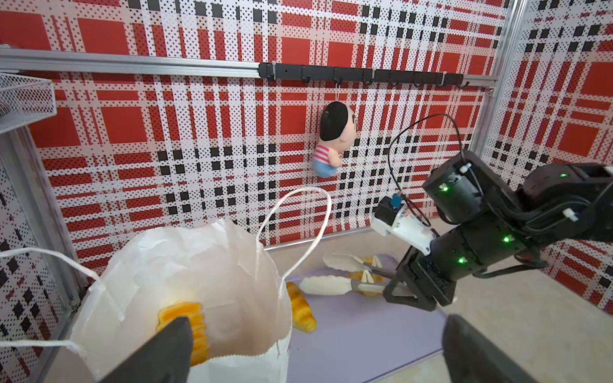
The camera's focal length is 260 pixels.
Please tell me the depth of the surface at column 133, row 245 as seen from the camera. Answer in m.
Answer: Roughly 0.324 metres.
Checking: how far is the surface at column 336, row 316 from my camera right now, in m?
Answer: 0.551 metres from the camera.
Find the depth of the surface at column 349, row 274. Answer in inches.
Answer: The depth is 25.7 inches.
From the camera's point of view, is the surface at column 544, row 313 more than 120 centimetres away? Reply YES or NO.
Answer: NO.
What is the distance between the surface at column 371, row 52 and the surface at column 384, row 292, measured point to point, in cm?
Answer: Close to 54.2 centimetres.
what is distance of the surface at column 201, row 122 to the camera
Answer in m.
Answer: Roughly 0.589 metres from the viewpoint.
